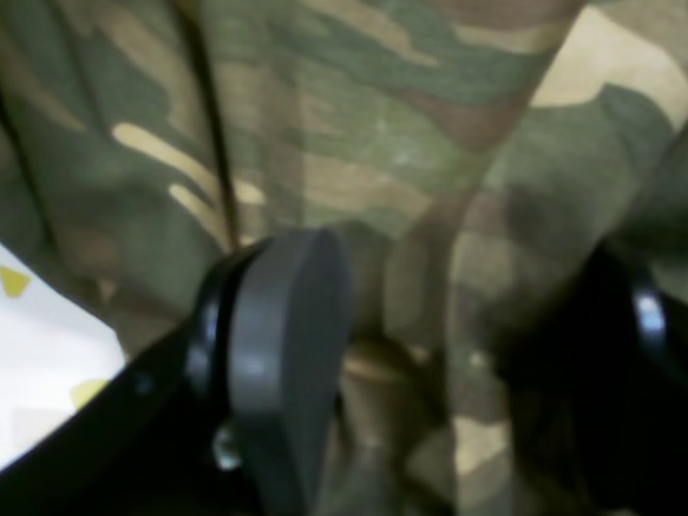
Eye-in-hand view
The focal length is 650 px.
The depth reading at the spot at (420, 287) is 108 mm.
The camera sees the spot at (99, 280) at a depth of 120 mm.
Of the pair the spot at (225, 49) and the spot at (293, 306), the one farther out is the spot at (225, 49).
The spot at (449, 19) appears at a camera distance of 116 mm.
